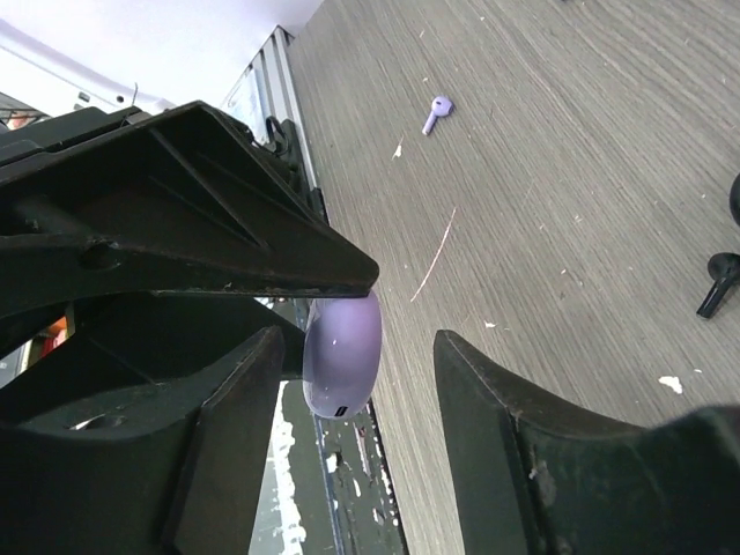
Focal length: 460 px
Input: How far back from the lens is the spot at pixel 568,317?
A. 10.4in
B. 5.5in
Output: A
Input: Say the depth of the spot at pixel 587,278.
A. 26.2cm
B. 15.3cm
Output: A
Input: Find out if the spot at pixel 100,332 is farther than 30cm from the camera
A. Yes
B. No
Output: B
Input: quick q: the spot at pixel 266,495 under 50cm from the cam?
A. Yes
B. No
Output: A
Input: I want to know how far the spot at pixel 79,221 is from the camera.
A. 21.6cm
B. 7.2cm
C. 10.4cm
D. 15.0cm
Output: C
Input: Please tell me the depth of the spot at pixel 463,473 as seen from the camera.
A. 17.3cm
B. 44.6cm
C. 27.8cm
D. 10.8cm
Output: D
